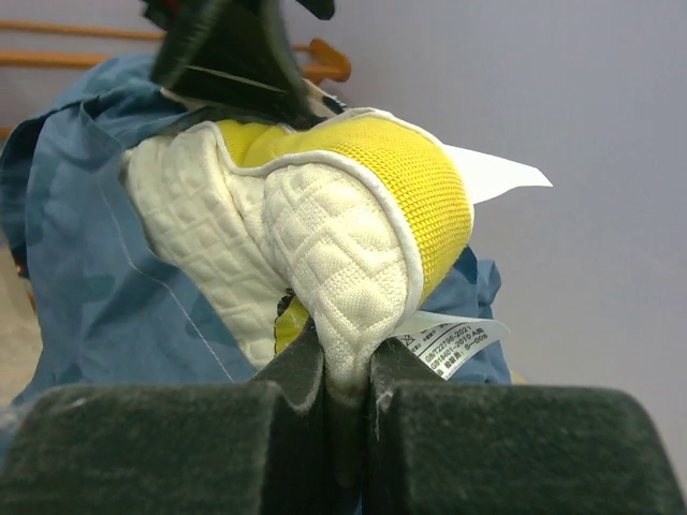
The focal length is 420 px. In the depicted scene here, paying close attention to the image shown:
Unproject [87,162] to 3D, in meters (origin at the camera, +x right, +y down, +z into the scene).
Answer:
(-0.121, -0.046, 0.192)

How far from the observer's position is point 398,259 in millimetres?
102

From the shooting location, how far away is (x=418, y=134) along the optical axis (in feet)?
0.429

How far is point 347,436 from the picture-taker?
0.092m

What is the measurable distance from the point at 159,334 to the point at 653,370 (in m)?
0.649

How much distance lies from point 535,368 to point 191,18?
711mm

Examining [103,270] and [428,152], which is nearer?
[428,152]

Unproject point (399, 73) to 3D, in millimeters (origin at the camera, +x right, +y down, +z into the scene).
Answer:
(82, -315, 697)

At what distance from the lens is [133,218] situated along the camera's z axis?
0.176 meters

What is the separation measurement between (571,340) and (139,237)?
64.8 centimetres

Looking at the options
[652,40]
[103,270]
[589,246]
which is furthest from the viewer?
[589,246]

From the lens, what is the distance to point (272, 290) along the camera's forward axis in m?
0.154

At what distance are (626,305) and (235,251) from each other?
592 millimetres

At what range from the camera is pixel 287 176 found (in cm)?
11.7

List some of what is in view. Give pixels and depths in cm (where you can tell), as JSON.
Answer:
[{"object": "white tag", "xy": [451, 337]}, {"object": "quilted pillow", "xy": [354, 236], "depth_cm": 10.1}]

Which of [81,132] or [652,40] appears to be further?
[652,40]

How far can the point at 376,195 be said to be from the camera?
4.13 inches

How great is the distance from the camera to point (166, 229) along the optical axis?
173mm
